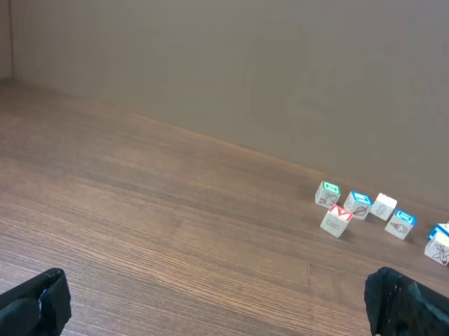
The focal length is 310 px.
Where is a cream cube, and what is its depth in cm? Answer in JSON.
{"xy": [334, 222], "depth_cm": 43.6}
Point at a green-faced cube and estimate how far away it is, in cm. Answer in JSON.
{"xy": [329, 192], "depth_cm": 49.4}
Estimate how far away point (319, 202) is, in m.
0.505
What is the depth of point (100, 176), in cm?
42.1
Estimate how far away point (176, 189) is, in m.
0.440
